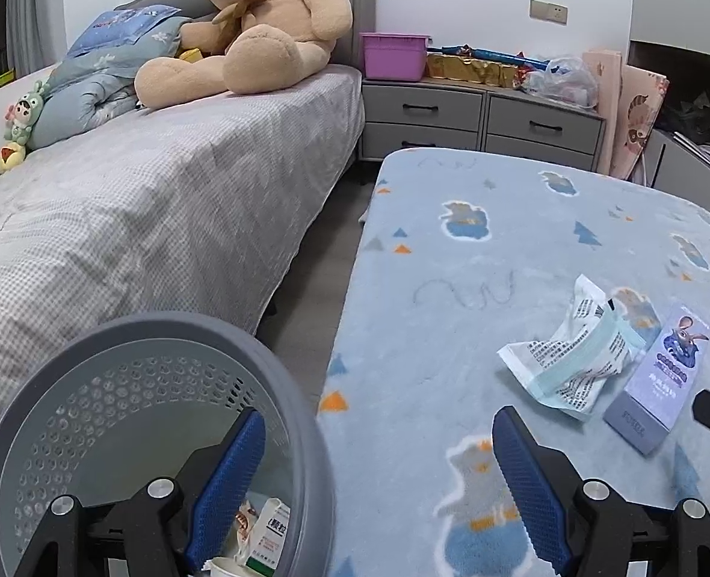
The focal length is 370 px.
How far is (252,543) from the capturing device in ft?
0.956

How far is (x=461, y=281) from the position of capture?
11.86 inches

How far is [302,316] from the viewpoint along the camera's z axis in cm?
90.4

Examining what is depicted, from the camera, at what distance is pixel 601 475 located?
0.527 feet

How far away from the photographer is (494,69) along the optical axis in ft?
4.055

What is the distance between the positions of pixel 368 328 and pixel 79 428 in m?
0.265

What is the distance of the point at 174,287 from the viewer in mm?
459

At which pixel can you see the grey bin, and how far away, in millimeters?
(280, 397), 186 millimeters

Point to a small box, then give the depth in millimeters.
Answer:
(271,536), 297 millimeters

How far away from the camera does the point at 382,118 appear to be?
4.246 ft

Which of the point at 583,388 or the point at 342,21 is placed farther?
the point at 342,21

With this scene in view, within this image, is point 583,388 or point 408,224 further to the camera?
point 408,224

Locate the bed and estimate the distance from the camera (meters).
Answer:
(136, 229), 0.397 meters

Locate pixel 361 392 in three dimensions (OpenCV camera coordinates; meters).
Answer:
(0.004, 0.064, 0.221)

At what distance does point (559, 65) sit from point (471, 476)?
145.8 centimetres

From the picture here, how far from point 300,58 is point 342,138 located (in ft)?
1.043

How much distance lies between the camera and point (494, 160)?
537 mm

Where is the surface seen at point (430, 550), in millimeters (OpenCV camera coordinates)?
(35, 125, 143)

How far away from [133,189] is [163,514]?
1.474 feet

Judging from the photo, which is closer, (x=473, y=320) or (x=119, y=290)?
(x=473, y=320)
